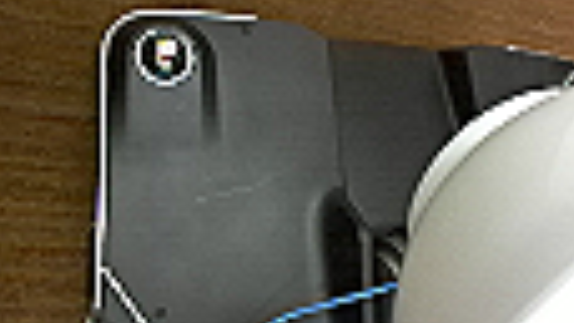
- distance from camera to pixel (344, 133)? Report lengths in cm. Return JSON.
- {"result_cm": 52.3}
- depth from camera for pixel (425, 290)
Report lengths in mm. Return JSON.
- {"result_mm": 135}
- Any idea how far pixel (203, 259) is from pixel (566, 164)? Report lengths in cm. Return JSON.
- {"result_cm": 34.3}
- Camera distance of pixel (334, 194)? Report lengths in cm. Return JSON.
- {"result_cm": 45.7}
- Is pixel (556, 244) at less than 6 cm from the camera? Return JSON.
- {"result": false}
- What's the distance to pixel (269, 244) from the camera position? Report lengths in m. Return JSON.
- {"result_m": 0.429}
